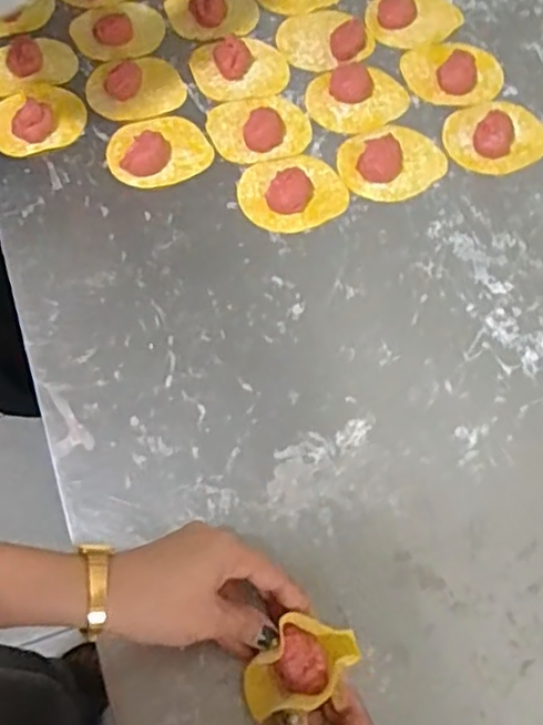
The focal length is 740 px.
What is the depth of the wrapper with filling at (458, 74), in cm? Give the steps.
Edge pixels: (403, 80), (502, 69)
Real size ~ 9.0 cm
Apparent size = sqrt((502 - 403)**2 + (80 - 69)**2) = 100 px
Distance from the camera = focal length * real size / apparent size = 740 * 9.0 / 100 = 66.6 cm
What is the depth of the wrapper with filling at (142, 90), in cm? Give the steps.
Edge pixels: (86, 101), (183, 81)
Real size ~ 9.1 cm
Apparent size = sqrt((183 - 86)**2 + (101 - 81)**2) = 99 px
Distance from the camera = focal length * real size / apparent size = 740 * 9.1 / 99 = 68.0 cm
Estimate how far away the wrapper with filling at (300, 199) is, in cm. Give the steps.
Edge pixels: (236, 195), (350, 195)
Real size ~ 9.4 cm
Apparent size = 350 - 236 = 114 px
Distance from the camera = focal length * real size / apparent size = 740 * 9.4 / 114 = 61.0 cm
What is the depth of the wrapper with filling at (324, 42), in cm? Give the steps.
Edge pixels: (280, 50), (365, 24)
Real size ~ 8.5 cm
Apparent size = sqrt((365 - 280)**2 + (50 - 24)**2) = 89 px
Distance from the camera = focal length * real size / apparent size = 740 * 8.5 / 89 = 70.7 cm
